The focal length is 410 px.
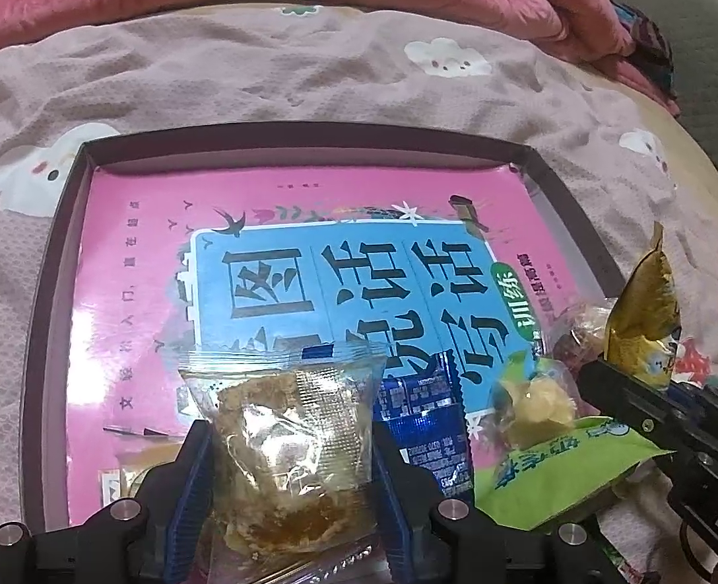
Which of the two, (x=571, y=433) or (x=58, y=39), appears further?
(x=58, y=39)

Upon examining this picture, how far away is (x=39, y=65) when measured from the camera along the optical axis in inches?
8.60

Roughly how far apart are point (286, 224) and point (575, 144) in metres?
0.298

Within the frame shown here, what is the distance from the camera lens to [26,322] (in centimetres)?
13.6

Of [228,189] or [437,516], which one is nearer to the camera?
[437,516]

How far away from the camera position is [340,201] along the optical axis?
8.97 inches

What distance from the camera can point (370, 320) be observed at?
0.186 m

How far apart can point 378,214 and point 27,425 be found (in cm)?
19.8

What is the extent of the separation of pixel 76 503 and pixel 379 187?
0.226 meters

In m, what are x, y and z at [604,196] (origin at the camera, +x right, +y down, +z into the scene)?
(0.200, -0.079, 0.280)

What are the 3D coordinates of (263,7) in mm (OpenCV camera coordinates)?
(-114, -406, 463)

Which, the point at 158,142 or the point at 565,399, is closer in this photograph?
the point at 565,399

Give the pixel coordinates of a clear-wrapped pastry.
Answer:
(286,442)

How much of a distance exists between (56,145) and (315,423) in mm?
247

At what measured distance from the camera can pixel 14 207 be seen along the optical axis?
161mm

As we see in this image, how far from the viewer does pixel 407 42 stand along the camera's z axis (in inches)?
14.43

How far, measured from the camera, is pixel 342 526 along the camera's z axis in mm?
94

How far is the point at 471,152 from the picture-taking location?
26.7 centimetres
